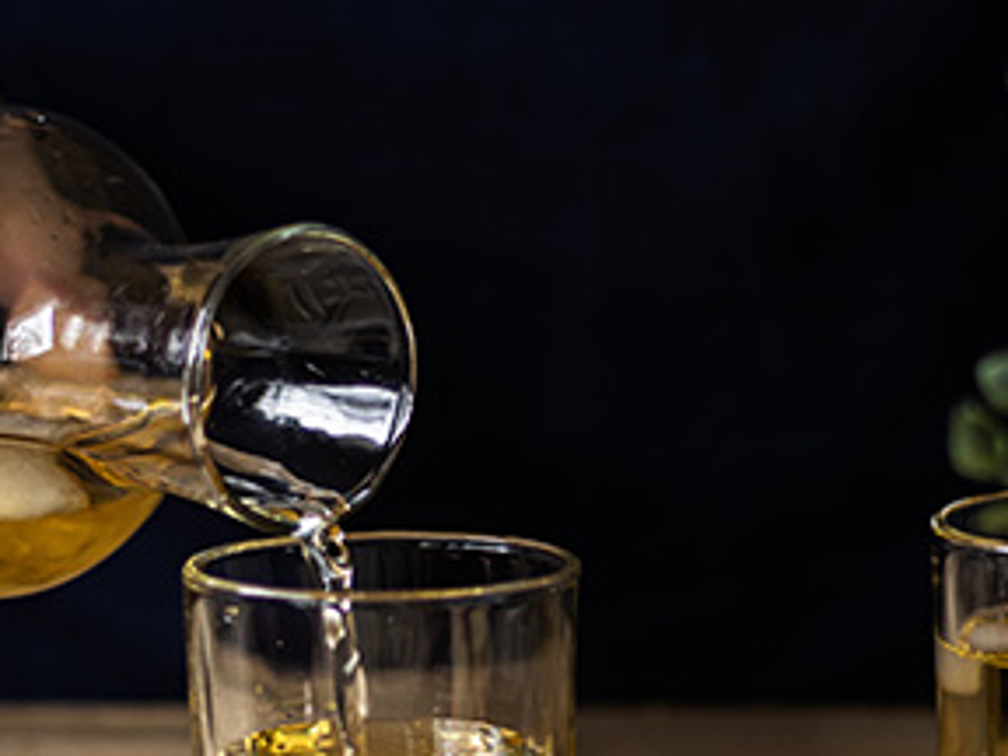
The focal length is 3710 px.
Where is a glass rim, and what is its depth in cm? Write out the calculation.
Pixel: (533, 551)
Endpoints: (180, 572), (579, 565)
Size in the image = √((579 - 180)² + (572 - 565)²) = 399 px
Physical size ≈ 8.1 cm
Depth = focal length · physical size / size in the image = 3710 · 8.1 / 399 = 75.3 cm
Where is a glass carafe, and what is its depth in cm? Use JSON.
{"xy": [40, 362], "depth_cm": 78.1}
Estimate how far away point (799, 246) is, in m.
1.067
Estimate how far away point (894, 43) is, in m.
1.040
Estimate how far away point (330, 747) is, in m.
0.738
